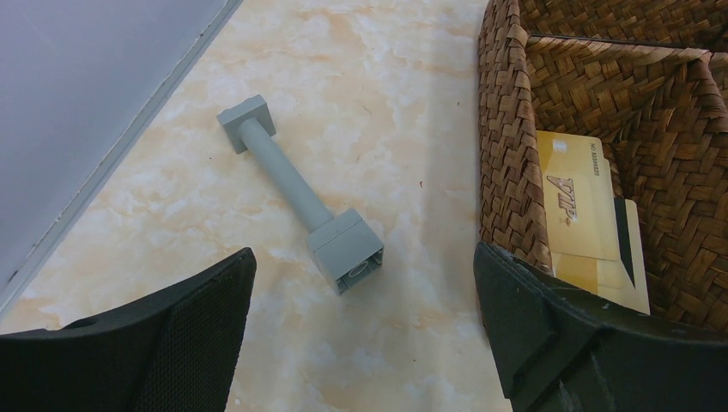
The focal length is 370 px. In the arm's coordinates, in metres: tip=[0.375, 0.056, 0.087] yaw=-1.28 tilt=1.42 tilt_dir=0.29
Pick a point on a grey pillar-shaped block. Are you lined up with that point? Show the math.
Grey pillar-shaped block: pixel (296, 193)
Where the gripper would land, going straight down: (368, 304)
Gap right in the image ≈ -0.042 m
Gap up in the image ≈ 0.058 m
Image right, in the arm's axes = (cos(yaw), sin(yaw)) = (cos(-1.28), sin(-1.28)) = (0.287, -0.958)
Image up, in the arm's axes = (-sin(yaw), cos(yaw)) = (0.958, 0.287)
Move = gap right · image right + gap up · image up = -0.042 · (0.287, -0.958) + 0.058 · (0.958, 0.287) = (0.044, 0.057) m
Goal = tip + move = (0.375, 0.056) + (0.044, 0.057) = (0.419, 0.113) m
Distance to move = √(0.044² + 0.057²) = 0.072 m
Lined up (within 0.02 m)? 0.072 ≥ 0.02, so no
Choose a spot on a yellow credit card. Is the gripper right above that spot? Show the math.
Yellow credit card: pixel (573, 196)
Where the gripper would land, going straight down: (368, 304)
Gap right in the image ≈ 0.121 m
Gap up in the image ≈ 0.059 m
Image right, in the arm's axes = (cos(yaw), sin(yaw)) = (cos(-1.28), sin(-1.28)) = (0.287, -0.958)
Image up, in the arm's axes = (-sin(yaw), cos(yaw)) = (0.958, 0.287)
Move = gap right · image right + gap up · image up = 0.121 · (0.287, -0.958) + 0.059 · (0.958, 0.287) = (0.091, -0.099) m
Goal = tip + move = (0.375, 0.056) + (0.091, -0.099) = (0.466, -0.043) m
Distance to move = √(0.091² + (-0.099)²) = 0.134 m
Lined up (within 0.02 m)? 0.134 ≥ 0.02, so no
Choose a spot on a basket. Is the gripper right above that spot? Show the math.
Basket: pixel (505, 146)
Where the gripper would land, going straight down: (368, 304)
Gap right in the image ≈ 0.071 m
Gap up in the image ≈ 0.069 m
Image right, in the arm's axes = (cos(yaw), sin(yaw)) = (cos(-1.28), sin(-1.28)) = (0.287, -0.958)
Image up, in the arm's axes = (-sin(yaw), cos(yaw)) = (0.958, 0.287)
Move = gap right · image right + gap up · image up = 0.071 · (0.287, -0.958) + 0.069 · (0.958, 0.287) = (0.086, -0.048) m
Goal = tip + move = (0.375, 0.056) + (0.086, -0.048) = (0.461, 0.008) m
Distance to move = √(0.086² + (-0.048)²) = 0.098 m
Lined up (within 0.02 m)? 0.098 ≥ 0.02, so no
